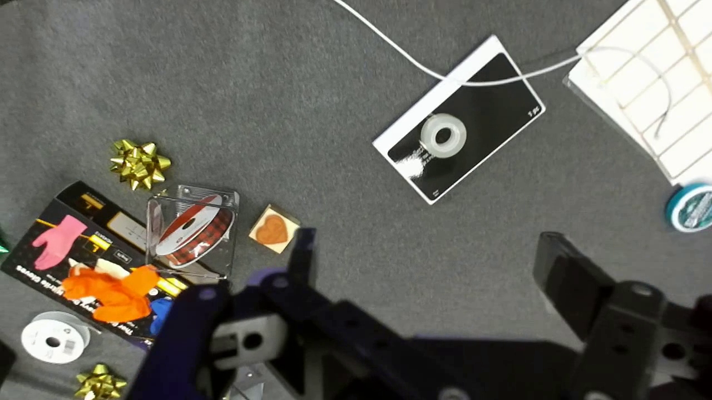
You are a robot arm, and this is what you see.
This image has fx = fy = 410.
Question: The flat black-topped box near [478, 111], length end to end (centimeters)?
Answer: 19 cm.

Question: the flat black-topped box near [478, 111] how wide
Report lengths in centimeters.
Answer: 12 cm, roughly.

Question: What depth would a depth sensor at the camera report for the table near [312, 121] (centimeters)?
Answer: Looks like 52 cm.

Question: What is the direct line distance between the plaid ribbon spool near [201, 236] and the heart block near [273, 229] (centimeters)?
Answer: I'd say 11 cm.

